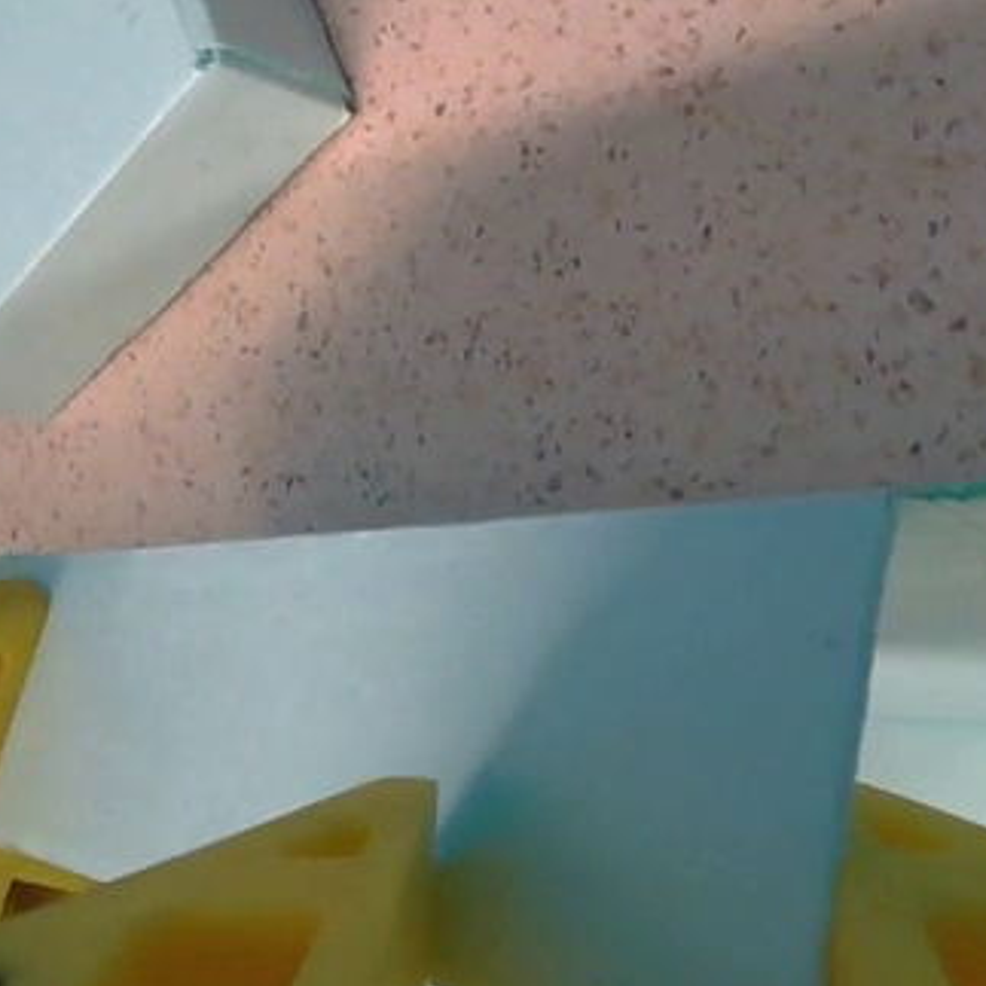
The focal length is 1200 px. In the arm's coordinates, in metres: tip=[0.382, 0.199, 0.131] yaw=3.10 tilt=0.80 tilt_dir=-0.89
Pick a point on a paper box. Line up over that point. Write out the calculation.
Paper box: at (663, 691)
Going straight down, the gripper lands at: (608, 840)
Gap right in the image: about 0.007 m
Gap up in the image: about 0.012 m
Image right, in the arm's axes = (cos(yaw), sin(yaw)) = (cos(3.10), sin(3.10)) = (-0.999, 0.042)
Image up, in the arm's axes = (-sin(yaw), cos(yaw)) = (-0.042, -0.999)
Move = gap right * image right + gap up * image up = 0.007 * (-0.999, 0.042) + 0.012 * (-0.042, -0.999) = (-0.007, -0.012) m
Goal = tip + move = (0.382, 0.199) + (-0.007, -0.012) = (0.375, 0.187) m
Distance to move = sqrt((-0.007)^2 + (-0.012)^2) = 0.014 m
Lined up before moving (within 0.02 m)? 0.014 < 0.02, so yes
